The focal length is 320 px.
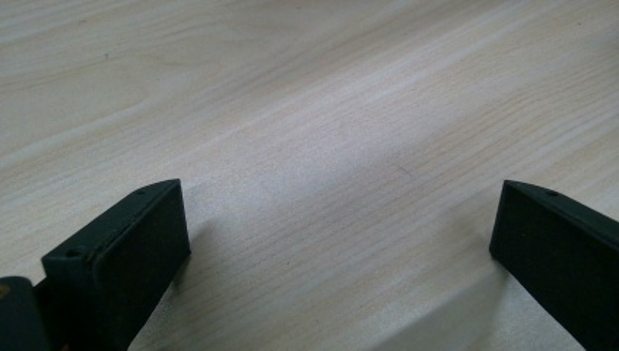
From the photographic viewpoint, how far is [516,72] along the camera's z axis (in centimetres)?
12.7

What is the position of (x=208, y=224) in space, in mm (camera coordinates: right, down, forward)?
(-32, 15, 101)

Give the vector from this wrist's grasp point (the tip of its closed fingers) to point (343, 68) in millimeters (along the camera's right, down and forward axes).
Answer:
(4, -51, 15)

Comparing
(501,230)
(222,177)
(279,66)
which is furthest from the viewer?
(279,66)

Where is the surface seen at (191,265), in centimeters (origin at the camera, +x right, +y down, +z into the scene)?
(-3.6, 2.7, 9.6)

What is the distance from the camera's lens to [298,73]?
0.128 m

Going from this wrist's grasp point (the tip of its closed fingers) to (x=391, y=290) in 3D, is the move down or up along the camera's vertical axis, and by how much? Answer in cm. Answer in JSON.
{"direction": "down", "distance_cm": 2.6}

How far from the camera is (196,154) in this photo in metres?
0.112

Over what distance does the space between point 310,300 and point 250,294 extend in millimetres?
17

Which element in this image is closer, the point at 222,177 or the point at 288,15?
the point at 222,177

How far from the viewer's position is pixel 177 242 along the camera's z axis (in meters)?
0.081

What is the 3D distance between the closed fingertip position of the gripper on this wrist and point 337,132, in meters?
0.023

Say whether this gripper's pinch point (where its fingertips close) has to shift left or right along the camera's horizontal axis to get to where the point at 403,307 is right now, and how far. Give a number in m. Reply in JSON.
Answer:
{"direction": "right", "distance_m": 0.017}

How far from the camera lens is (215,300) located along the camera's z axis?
0.091 metres

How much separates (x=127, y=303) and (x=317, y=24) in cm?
12.7

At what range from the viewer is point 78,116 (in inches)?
4.71

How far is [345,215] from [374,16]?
0.095 metres

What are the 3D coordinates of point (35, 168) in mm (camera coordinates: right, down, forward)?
(-96, -2, 110)

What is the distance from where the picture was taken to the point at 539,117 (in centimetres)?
11.8

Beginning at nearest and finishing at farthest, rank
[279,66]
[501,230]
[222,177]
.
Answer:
[501,230] < [222,177] < [279,66]

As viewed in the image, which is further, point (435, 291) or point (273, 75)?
point (273, 75)

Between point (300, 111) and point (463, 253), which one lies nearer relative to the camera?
point (463, 253)

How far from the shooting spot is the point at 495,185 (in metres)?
0.106

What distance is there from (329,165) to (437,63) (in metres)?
0.066

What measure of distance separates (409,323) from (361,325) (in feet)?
0.044

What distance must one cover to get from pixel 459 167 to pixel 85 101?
14.2 centimetres

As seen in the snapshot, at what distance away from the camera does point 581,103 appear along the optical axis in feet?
0.395
